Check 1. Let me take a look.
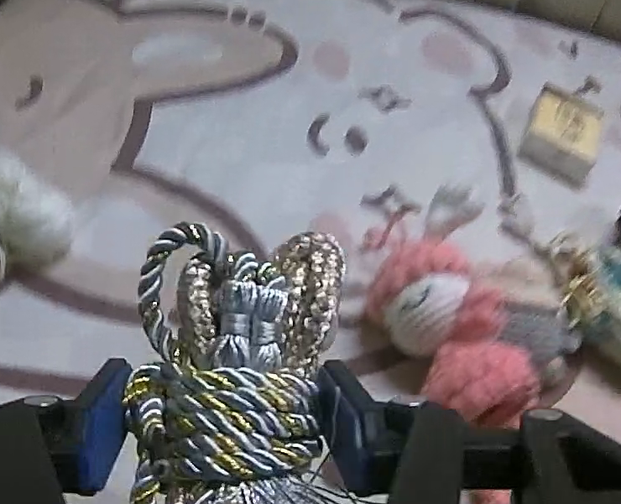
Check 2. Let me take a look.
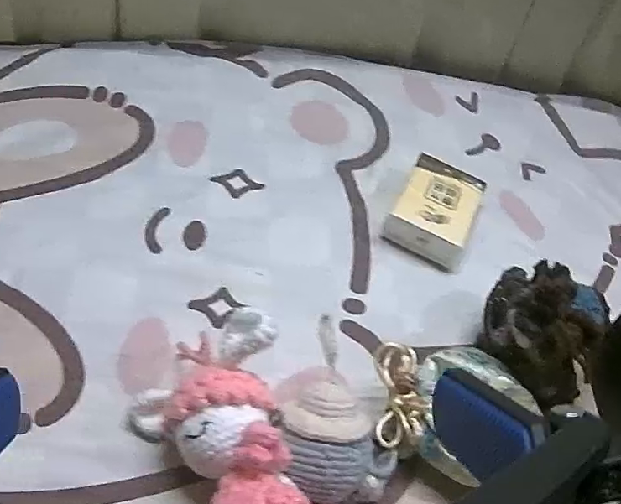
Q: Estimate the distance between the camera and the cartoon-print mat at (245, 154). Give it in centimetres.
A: around 43.2 cm
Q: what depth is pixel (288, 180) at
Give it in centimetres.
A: around 42.7 cm
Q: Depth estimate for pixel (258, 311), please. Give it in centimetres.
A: around 36.2 cm
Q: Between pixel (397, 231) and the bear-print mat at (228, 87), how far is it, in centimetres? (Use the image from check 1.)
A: around 14.9 cm
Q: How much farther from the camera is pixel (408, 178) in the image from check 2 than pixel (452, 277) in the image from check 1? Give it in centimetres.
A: 15.9 cm
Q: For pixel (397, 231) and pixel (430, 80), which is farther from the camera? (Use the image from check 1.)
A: pixel (430, 80)
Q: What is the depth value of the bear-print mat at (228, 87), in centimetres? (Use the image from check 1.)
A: around 40.4 cm
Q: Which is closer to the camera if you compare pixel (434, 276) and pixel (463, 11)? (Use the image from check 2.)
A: pixel (434, 276)
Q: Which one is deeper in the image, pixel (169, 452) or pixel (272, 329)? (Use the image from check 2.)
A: pixel (272, 329)
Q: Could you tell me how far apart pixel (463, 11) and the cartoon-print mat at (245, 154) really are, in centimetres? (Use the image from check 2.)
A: around 22.5 cm
